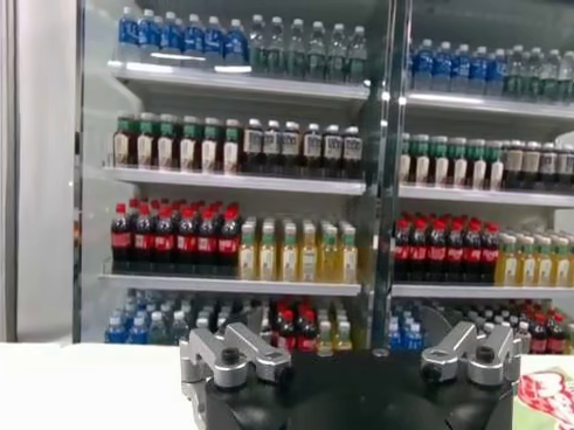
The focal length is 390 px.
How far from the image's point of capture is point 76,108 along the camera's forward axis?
4.012ft

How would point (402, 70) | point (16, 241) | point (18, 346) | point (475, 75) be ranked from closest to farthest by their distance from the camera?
point (18, 346) < point (402, 70) < point (475, 75) < point (16, 241)

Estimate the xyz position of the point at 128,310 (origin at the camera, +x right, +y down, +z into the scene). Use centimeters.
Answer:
(-57.1, 34.5, 144.2)

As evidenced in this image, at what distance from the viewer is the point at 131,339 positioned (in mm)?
1342

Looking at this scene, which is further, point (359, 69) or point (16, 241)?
point (16, 241)

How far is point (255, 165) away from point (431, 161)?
65.5 cm

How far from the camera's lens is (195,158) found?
1.380 meters

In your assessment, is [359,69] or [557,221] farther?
[557,221]

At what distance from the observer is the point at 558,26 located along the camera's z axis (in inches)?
57.79

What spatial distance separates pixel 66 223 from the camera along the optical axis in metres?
1.960

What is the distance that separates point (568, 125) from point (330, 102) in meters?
1.031

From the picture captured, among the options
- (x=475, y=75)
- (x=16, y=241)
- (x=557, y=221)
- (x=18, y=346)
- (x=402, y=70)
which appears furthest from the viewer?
(x=16, y=241)

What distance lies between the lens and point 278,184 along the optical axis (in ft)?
4.361

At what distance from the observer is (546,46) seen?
1.541 metres

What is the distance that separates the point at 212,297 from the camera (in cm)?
159.1

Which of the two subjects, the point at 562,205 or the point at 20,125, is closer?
the point at 562,205

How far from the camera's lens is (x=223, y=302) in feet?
5.193

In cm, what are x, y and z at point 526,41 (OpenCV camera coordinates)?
(99.6, -72.2, 151.9)

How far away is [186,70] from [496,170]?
1.174 m

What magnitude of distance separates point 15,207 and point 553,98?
7.975 feet

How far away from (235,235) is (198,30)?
71.3 cm

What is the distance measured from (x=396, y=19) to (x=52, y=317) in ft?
6.681

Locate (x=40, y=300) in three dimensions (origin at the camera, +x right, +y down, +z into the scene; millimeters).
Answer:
(-1201, 421, 1983)
